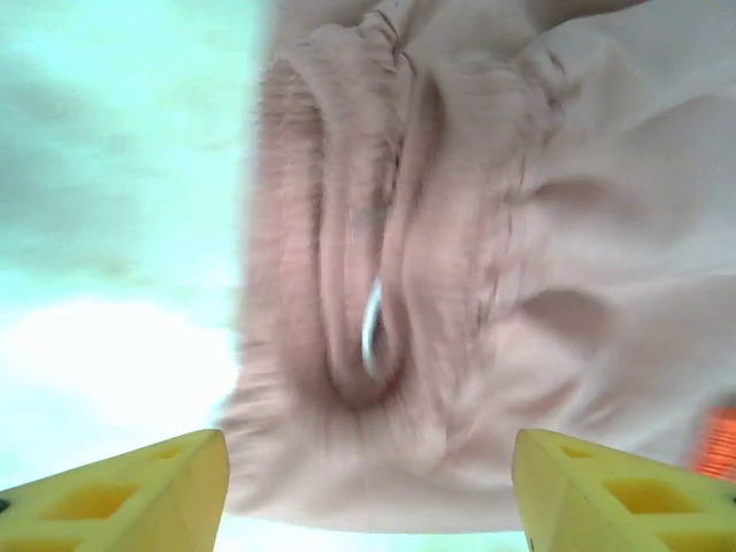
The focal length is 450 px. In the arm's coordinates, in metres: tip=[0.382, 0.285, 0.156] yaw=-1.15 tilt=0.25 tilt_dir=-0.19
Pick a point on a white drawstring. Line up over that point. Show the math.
White drawstring: at (372, 313)
Where the gripper would land: (329, 289)
Offset right in the picture: about 0.021 m
Offset up in the picture: about -0.013 m
Picture right, in the arm's axes = (cos(yaw), sin(yaw)) = (cos(-1.15), sin(-1.15)) = (0.408, -0.913)
Picture up, in the arm's axes = (-sin(yaw), cos(yaw)) = (0.913, 0.408)
Move = offset right * picture right + offset up * picture up = 0.021 * (0.408, -0.913) + (-0.013) * (0.913, 0.408) = (-0.003, -0.024) m
Target = tip + move = (0.382, 0.285) + (-0.003, -0.024) = (0.379, 0.261) m
Length of the move = sqrt((-0.003)^2 + (-0.024)^2) = 0.024 m
Lined up before the move (within 0.02 m)? 0.024 >= 0.02, so no
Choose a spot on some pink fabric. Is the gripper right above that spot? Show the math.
Pink fabric: at (522, 166)
Where the gripper would land: (329, 289)
Offset right in the picture: about 0.089 m
Offset up in the picture: about 0.058 m
Picture right, in the arm's axes = (cos(yaw), sin(yaw)) = (cos(-1.15), sin(-1.15)) = (0.408, -0.913)
Picture up, in the arm's axes = (-sin(yaw), cos(yaw)) = (0.913, 0.408)
Move = offset right * picture right + offset up * picture up = 0.089 * (0.408, -0.913) + 0.058 * (0.913, 0.408) = (0.089, -0.058) m
Target = tip + move = (0.382, 0.285) + (0.089, -0.058) = (0.471, 0.227) m
Length of the move = sqrt(0.089^2 + (-0.058)^2) = 0.106 m
Lined up (within 0.02 m)? 0.106 >= 0.02, so no
